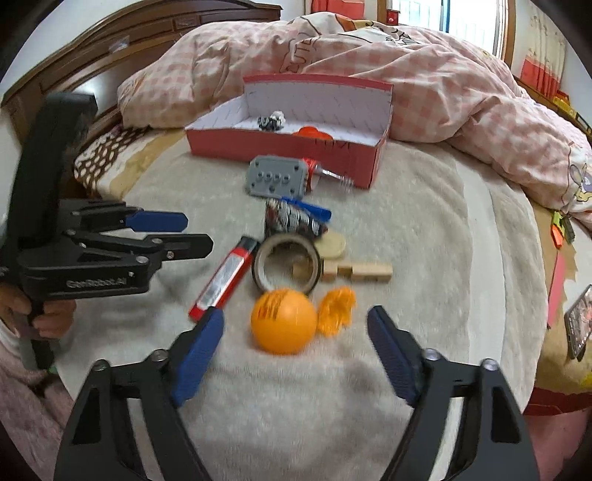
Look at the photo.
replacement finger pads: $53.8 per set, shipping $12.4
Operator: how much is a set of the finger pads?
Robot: A set of finger pads is $53.8.
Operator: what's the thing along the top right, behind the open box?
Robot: a pink checked duvet
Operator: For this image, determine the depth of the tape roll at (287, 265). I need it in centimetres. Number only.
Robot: 18.3
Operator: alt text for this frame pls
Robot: Two black grippers over a bed with small objects scattered on a beige cover.
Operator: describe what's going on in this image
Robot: A gripper's open jaws face a few small items on a bed, while a hand holds a second black gripper at the left.
